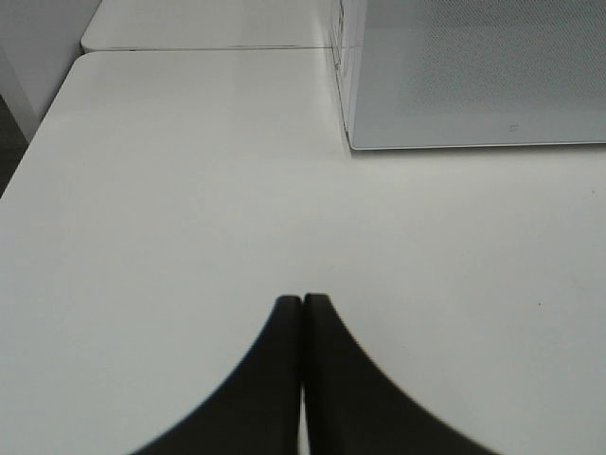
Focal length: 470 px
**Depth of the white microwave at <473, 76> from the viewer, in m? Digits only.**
0.456

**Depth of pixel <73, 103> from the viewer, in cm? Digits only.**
60.6

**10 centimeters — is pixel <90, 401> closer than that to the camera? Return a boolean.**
False

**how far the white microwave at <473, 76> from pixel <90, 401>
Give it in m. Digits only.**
0.435

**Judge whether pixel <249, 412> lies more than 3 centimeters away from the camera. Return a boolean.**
True

